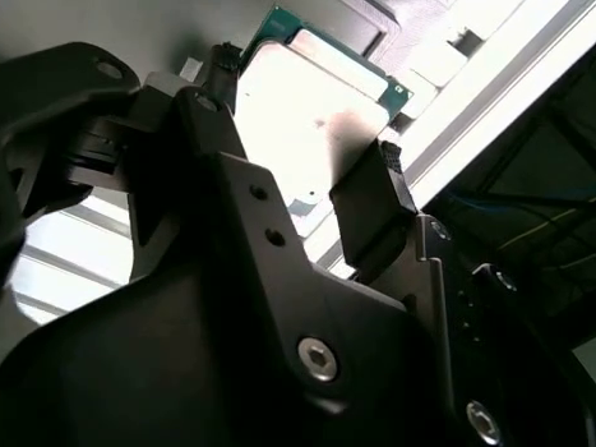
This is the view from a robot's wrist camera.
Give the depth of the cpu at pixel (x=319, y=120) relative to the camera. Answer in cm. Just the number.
15.4
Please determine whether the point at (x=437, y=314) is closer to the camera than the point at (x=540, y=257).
Yes.
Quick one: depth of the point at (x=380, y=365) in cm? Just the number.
8.6
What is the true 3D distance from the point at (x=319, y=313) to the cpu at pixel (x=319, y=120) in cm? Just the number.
8.9
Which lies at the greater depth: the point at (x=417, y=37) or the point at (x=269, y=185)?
point at (x=417, y=37)
